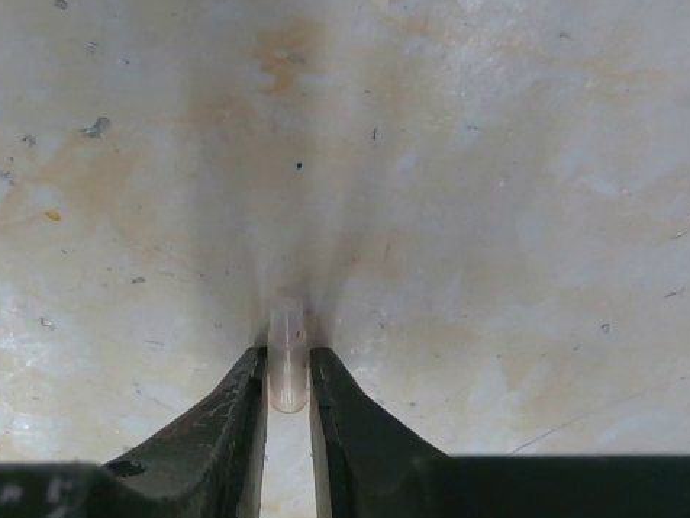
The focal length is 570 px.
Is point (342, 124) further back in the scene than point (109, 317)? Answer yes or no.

no

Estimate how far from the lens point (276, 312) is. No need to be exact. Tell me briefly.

Point (276, 312) has a depth from the camera of 140 mm.

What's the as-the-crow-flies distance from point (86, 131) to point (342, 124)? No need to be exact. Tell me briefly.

distance from point (86, 131) to point (342, 124) is roughly 52 mm

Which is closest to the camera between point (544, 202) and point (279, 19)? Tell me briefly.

Comparing how far point (544, 202) and point (279, 19) are from the camera, the nearer is point (279, 19).

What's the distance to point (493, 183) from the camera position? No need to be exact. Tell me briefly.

The range from the camera to point (493, 183) is 125 mm.

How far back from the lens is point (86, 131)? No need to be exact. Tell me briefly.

The range from the camera to point (86, 131) is 112 mm.

